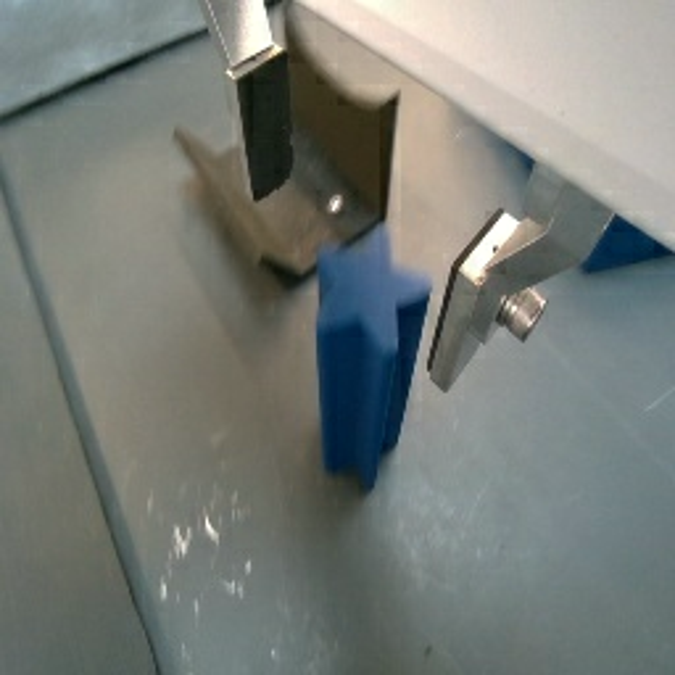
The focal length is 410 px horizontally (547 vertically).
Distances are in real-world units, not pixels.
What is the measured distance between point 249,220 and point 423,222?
4.95 inches

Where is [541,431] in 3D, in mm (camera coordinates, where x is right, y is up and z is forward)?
(119, -39, 229)

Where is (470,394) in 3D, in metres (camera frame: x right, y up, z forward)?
(0.082, -0.025, 0.240)

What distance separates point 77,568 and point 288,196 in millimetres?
215

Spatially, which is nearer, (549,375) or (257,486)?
(257,486)

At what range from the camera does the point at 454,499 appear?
214 mm

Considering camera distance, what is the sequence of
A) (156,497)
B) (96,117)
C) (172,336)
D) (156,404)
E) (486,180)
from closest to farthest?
(156,497)
(156,404)
(172,336)
(486,180)
(96,117)

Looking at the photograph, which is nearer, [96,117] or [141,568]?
[141,568]

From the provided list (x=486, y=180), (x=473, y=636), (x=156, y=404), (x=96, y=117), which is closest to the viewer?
(x=473, y=636)

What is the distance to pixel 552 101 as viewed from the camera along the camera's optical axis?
64 millimetres

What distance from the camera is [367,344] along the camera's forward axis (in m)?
0.144

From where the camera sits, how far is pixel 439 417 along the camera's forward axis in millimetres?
234

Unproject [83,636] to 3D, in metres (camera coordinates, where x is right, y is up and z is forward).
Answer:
(-0.100, -0.091, 0.165)

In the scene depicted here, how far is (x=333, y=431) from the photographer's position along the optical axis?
0.621ft

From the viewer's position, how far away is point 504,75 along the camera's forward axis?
6.8cm

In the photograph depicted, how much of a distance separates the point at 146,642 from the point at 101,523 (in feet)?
0.162

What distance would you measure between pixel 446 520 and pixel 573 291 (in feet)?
0.497

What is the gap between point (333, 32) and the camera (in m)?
0.424

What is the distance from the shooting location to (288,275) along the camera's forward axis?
281 millimetres

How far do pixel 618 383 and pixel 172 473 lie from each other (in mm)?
259

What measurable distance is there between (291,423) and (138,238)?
0.163 meters

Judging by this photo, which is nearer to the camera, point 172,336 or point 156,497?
point 156,497

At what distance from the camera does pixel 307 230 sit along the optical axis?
0.290 meters
